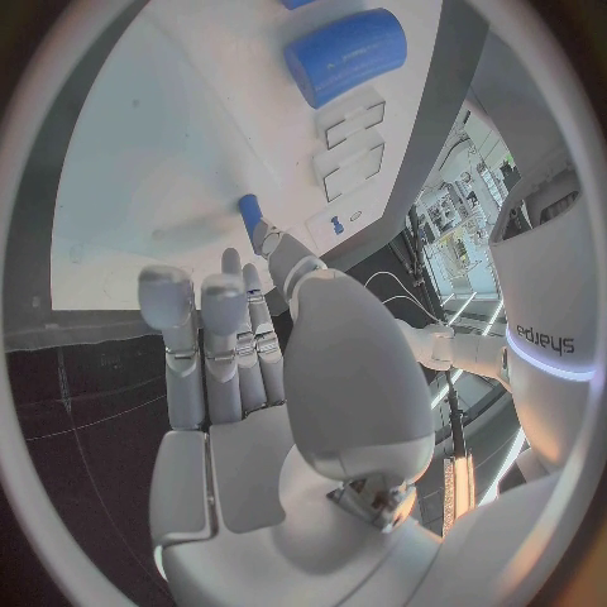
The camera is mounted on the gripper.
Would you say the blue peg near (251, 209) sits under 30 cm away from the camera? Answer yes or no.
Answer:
yes
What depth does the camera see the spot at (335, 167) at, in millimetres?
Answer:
Somewhere near 132 mm.
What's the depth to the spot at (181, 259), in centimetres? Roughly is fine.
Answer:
The spot at (181, 259) sits about 16 cm away.
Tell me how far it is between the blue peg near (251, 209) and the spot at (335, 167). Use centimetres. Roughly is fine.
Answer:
About 8 cm, straight-line.
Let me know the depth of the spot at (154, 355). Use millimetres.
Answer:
611 mm, roughly.
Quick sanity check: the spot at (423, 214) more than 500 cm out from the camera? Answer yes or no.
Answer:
no
